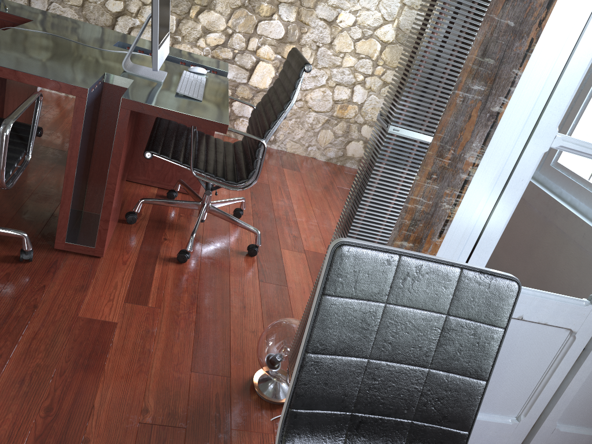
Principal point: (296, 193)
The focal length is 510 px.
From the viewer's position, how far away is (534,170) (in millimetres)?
1335

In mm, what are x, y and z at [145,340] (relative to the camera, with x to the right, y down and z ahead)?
(-550, 540, 1877)

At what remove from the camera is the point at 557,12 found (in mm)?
1156

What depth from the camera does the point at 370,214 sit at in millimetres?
1306

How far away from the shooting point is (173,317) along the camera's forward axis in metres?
2.03

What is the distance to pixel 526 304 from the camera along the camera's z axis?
151 cm

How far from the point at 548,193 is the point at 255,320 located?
1.29m

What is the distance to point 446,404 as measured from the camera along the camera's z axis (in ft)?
3.60

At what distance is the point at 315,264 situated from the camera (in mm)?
2768

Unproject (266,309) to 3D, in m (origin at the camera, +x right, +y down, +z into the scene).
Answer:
(-0.13, 0.51, 2.27)

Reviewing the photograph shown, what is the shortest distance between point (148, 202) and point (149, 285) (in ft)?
1.72

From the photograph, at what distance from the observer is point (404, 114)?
3.96ft

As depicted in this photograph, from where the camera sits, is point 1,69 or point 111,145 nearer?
point 1,69

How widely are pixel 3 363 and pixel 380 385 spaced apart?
1.22 m

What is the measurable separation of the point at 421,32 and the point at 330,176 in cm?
302

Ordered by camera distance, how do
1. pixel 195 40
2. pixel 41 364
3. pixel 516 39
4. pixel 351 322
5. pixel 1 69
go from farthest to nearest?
pixel 195 40, pixel 1 69, pixel 41 364, pixel 516 39, pixel 351 322

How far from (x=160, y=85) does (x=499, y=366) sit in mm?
1742

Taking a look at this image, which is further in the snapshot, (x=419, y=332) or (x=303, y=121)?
(x=303, y=121)

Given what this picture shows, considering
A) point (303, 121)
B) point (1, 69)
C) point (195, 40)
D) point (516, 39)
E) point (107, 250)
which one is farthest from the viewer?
point (303, 121)

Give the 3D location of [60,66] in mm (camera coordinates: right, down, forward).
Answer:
(-959, -518, 2084)

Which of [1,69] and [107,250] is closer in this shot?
[1,69]

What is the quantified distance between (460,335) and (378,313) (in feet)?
0.63

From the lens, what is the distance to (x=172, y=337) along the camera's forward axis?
1932 millimetres
